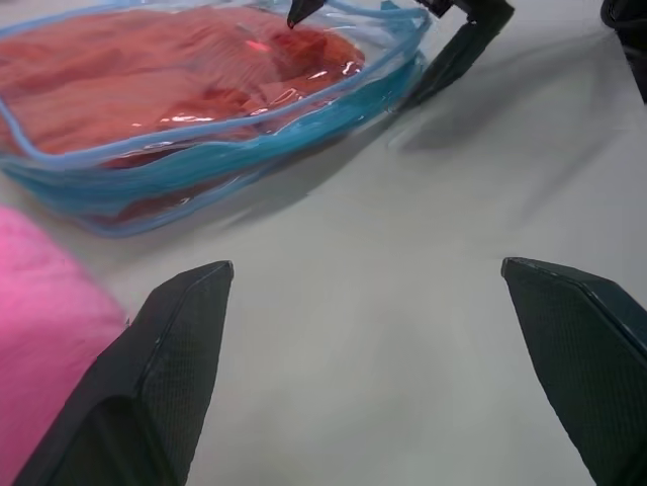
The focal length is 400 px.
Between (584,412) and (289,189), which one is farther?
(289,189)

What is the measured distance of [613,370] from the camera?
64 mm

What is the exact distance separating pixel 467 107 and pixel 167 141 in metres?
0.187

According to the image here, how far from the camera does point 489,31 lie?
0.752ft

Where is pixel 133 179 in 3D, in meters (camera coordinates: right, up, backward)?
(-0.081, 0.028, -0.170)

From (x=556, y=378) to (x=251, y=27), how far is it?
0.812ft

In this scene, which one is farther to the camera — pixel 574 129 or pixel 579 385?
pixel 574 129

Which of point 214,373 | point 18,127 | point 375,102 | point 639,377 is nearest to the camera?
point 639,377

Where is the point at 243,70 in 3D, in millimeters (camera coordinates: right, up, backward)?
(-45, 98, -224)

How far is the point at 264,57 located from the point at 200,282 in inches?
7.65

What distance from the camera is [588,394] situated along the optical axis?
0.228ft

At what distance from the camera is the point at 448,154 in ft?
0.756

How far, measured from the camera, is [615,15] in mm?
315

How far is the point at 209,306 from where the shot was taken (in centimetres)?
8.4

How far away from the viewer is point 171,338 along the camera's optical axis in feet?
0.211

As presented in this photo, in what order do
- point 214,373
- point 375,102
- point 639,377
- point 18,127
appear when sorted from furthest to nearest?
point 375,102
point 18,127
point 214,373
point 639,377

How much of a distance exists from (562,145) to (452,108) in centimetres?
6.9

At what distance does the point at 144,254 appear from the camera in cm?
19.5

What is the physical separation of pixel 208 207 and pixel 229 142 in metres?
0.043

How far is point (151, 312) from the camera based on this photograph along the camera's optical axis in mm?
69

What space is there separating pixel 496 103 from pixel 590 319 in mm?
226

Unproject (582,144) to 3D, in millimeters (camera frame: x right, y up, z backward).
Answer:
(152, 59, -231)

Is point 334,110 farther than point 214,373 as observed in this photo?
Yes
